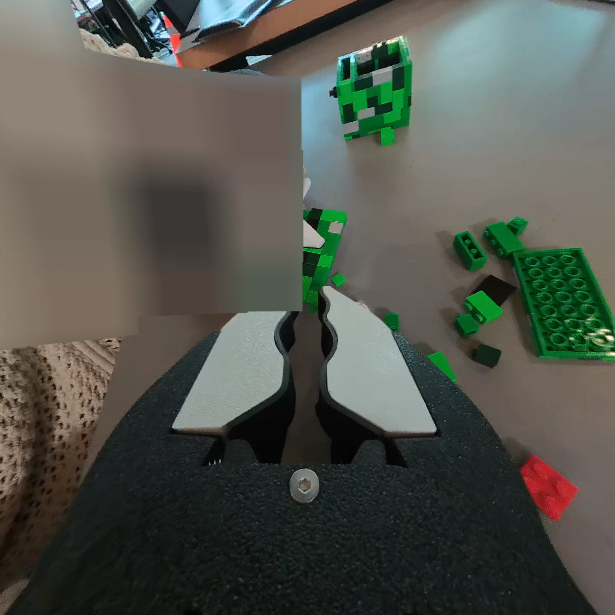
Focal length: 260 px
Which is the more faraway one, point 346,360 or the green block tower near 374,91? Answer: The green block tower near 374,91.
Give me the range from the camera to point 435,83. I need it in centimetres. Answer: Close to 27.9 centimetres.
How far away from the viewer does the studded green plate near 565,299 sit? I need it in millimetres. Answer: 137 millimetres, roughly.
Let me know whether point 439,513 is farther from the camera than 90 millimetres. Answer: no
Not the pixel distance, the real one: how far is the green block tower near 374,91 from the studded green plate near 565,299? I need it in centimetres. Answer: It comes to 22.8 centimetres.
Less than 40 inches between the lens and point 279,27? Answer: yes
